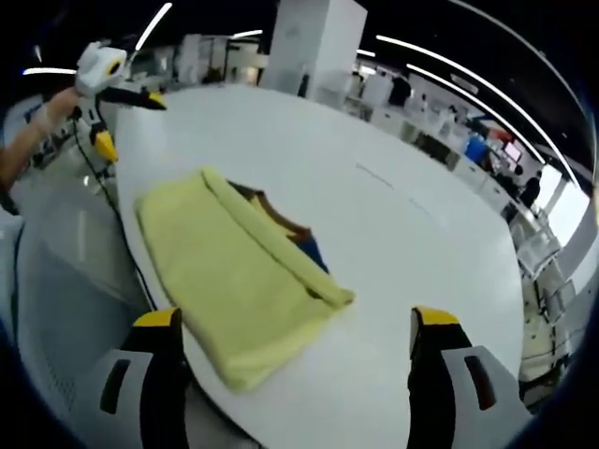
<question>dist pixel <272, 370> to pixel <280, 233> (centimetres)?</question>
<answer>18.7 centimetres.</answer>
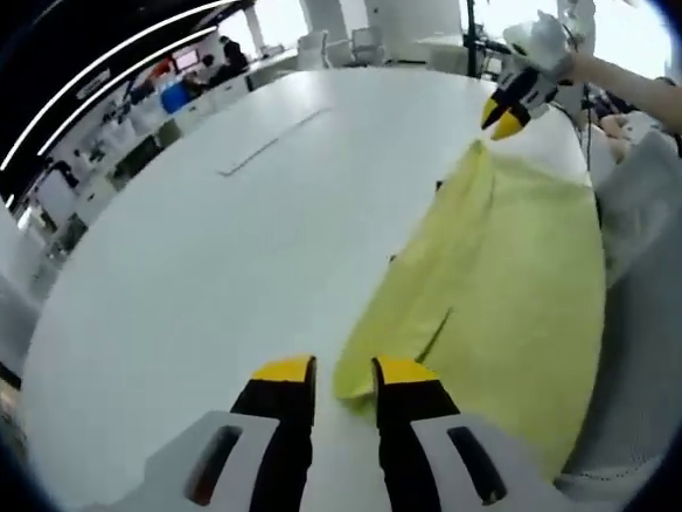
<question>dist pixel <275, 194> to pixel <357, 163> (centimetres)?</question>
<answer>12.5 centimetres.</answer>
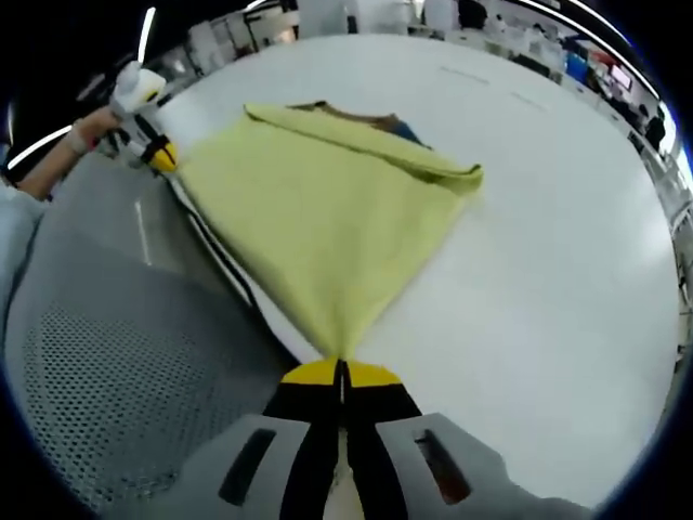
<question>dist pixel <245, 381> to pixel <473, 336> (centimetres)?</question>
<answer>14.6 centimetres.</answer>
